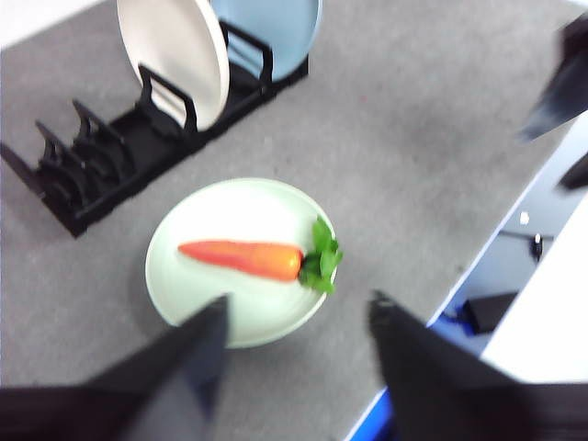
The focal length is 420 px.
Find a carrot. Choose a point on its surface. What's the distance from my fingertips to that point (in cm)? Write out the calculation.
Where the fingertips would meet: at (300, 305), depth ≈ 13.3 cm
Carrot: at (272, 261), depth ≈ 44.7 cm
Forward = object depth − fingertip depth = 44.7 − 13.3 = 31.4 cm
Right of the fingertips ≈ -3.0 cm
Down from the fingertips ≈ 1.6 cm
Straight-line distance = √(forward² + right² + down²) = √(31.4² + (-3.0)² + 1.6²) = 31.6 cm
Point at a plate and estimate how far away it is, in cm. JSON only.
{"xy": [248, 209], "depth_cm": 50.0}
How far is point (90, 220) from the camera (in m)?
0.50
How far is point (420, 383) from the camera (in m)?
0.09
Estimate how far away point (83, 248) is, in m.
0.49
